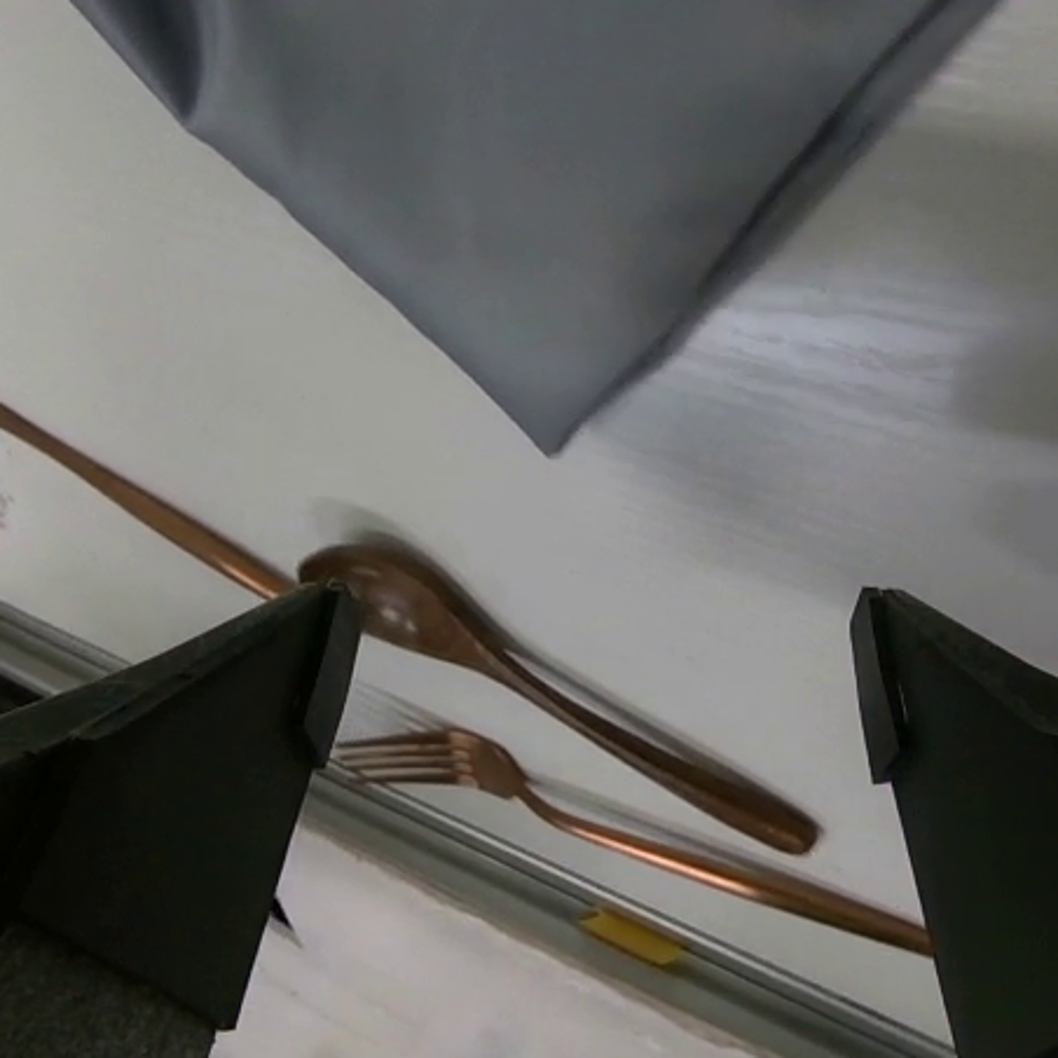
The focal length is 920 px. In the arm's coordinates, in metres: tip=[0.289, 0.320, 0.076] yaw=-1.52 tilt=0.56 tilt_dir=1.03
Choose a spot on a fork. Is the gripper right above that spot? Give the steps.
Fork: at (452, 754)
Spot straight below the gripper: (736, 450)
Offset right in the picture ≈ -0.091 m
Offset up in the picture ≈ -0.140 m
Picture right, in the arm's axes = (cos(yaw), sin(yaw)) = (cos(-1.52), sin(-1.52)) = (0.051, -0.999)
Picture up, in the arm's axes = (-sin(yaw), cos(yaw)) = (0.999, 0.051)
Move = offset right * picture right + offset up * picture up = -0.091 * (0.051, -0.999) + (-0.140) * (0.999, 0.051) = (-0.145, 0.084) m
New position = tip + move = (0.289, 0.320) + (-0.145, 0.084) = (0.144, 0.404) m
Distance to move = sqrt((-0.145)^2 + 0.084^2) = 0.168 m
Lined up (within 0.02 m)? 0.168 >= 0.02, so no
